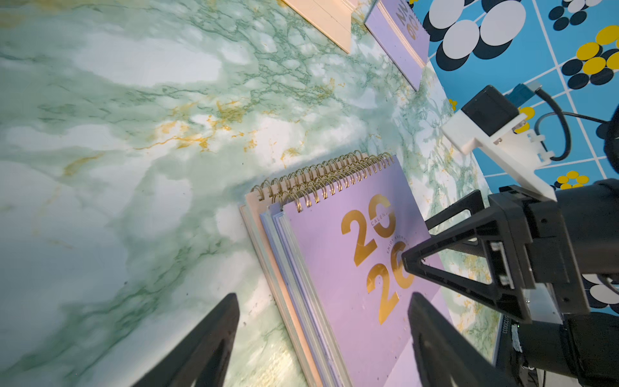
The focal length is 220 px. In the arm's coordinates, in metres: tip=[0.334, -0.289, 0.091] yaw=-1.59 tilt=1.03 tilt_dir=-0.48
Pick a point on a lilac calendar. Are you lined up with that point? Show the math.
Lilac calendar: at (355, 231)
Spot straight below the gripper: (255, 296)
Error right in the image ≈ 0.062 m
Error up in the image ≈ 0.043 m
Image right, in the arm's axes = (cos(yaw), sin(yaw)) = (cos(-1.59), sin(-1.59)) = (-0.019, -1.000)
Image up, in the arm's axes = (-sin(yaw), cos(yaw)) = (1.000, -0.019)
Move = error right · image right + error up · image up = 0.062 · (-0.019, -1.000) + 0.043 · (1.000, -0.019) = (0.042, -0.063) m
New position = tip + move = (0.334, -0.289) + (0.042, -0.063) = (0.376, -0.352) m
Length of the move = √(0.042² + (-0.063)²) = 0.076 m
Lined up (within 0.02 m)? 0.076 ≥ 0.02, so no
